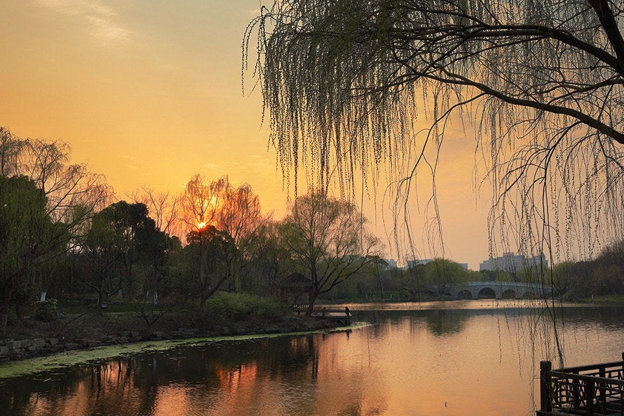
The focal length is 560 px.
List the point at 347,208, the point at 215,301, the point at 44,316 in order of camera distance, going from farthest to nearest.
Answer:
1. the point at 215,301
2. the point at 44,316
3. the point at 347,208

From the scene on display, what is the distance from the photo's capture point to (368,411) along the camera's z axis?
13.0 meters

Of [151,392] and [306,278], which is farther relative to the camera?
[306,278]

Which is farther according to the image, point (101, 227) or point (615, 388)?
point (101, 227)

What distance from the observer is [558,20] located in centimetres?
383

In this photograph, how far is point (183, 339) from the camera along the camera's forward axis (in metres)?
29.9

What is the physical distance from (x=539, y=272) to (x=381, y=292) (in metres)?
1.05

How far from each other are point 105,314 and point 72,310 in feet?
12.3

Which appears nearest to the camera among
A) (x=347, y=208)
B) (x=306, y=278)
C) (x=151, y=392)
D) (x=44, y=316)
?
(x=347, y=208)

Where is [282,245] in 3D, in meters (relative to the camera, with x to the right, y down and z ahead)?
(-2.03, 2.78, 40.84)

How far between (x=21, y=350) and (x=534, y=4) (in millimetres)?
24197

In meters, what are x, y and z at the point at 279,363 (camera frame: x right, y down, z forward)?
(-1.23, 6.04, 21.38)

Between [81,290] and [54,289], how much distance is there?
300 cm

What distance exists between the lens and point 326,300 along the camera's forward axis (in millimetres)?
63320

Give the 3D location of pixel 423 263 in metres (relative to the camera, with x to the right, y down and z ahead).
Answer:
(0.76, 0.38, 3.70)

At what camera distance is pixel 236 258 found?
35.8 m

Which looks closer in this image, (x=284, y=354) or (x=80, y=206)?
(x=284, y=354)

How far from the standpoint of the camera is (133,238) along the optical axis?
3962 centimetres

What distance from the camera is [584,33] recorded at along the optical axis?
3795 mm

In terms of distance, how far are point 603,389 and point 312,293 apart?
32.8m

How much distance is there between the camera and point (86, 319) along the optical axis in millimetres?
31094

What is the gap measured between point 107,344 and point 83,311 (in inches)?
388

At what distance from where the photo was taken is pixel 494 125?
13.1 ft
